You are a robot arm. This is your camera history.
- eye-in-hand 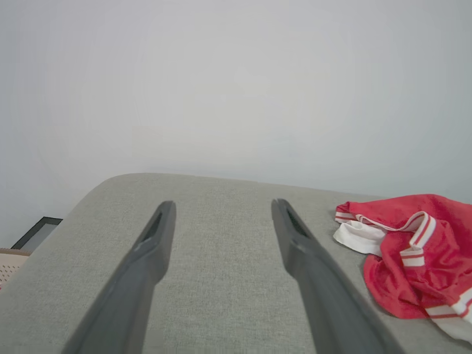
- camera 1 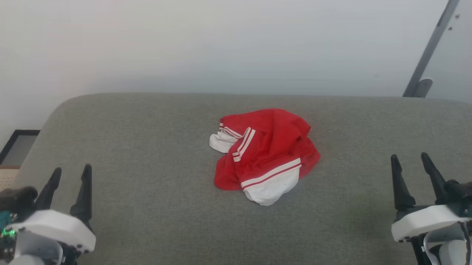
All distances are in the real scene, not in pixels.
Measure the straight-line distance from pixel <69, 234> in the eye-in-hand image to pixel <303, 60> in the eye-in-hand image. About 54.6 centimeters
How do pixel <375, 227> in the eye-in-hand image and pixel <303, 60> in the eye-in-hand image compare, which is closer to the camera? Pixel <375, 227> in the eye-in-hand image
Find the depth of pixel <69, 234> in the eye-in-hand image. About 34.7 centimeters
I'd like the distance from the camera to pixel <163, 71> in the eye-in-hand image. About 52.3 centimeters
